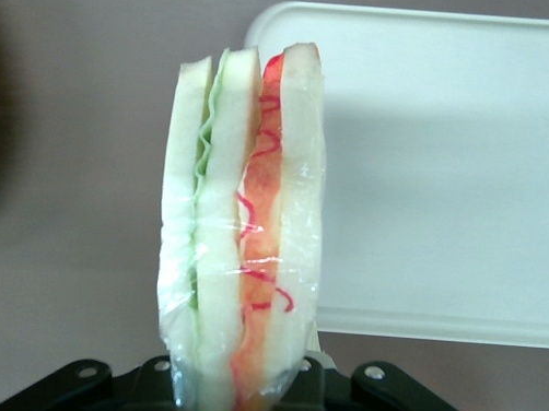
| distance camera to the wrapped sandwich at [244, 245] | 111 millimeters |
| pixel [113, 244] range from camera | 371 millimeters |
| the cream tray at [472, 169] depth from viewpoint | 329 millimeters |
